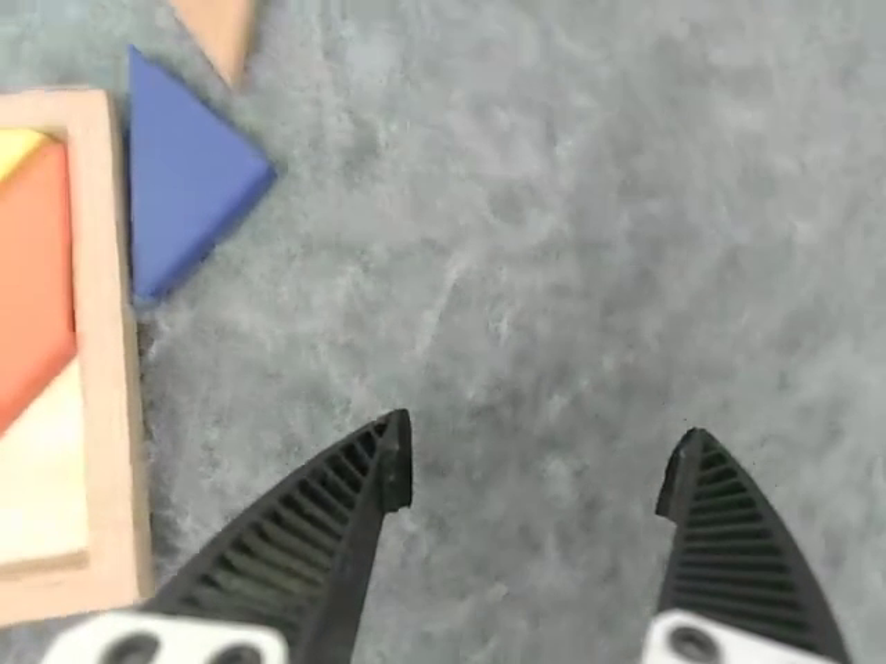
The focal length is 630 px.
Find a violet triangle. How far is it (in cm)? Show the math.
Location: (187, 172)
Edge pixels: (127, 176), (274, 170)
Apparent span = √((274 - 127)² + (176 - 170)²) = 147 px
Real span ≈ 3.5 cm
Depth = focal length · real span / apparent span = 630 · 3.5 / 147 = 15.0 cm
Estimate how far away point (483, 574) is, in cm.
15.3
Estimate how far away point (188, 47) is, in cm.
16.9
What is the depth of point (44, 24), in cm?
16.6
